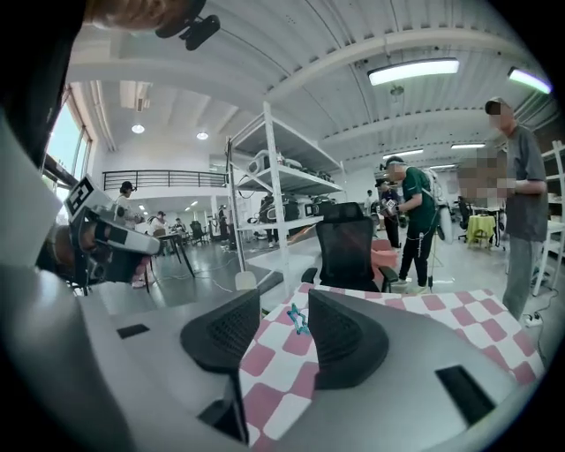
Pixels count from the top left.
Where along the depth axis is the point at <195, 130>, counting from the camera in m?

around 4.41 meters

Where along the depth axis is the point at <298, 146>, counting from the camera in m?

around 1.35 meters

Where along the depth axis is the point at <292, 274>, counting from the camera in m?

around 1.00 meters

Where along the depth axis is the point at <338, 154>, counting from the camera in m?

around 3.94 meters

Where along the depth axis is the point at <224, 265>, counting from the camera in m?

around 2.65 meters

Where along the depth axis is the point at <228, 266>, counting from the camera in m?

around 2.56 meters

